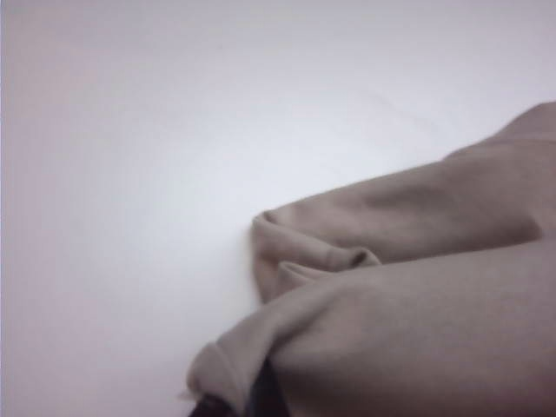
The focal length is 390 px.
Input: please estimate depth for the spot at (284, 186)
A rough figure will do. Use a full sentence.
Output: From where the picture was taken, the spot at (284, 186) is about 209 millimeters away.
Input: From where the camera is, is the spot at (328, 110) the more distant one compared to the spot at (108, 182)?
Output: yes
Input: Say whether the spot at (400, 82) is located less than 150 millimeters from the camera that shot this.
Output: no
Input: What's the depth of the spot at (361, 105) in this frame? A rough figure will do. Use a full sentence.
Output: The distance between the lens and the spot at (361, 105) is 238 millimeters.
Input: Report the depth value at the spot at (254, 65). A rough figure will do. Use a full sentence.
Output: The spot at (254, 65) has a depth from the camera of 232 millimeters.
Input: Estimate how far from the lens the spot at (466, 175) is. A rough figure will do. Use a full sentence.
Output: The picture puts the spot at (466, 175) at a depth of 217 millimeters.
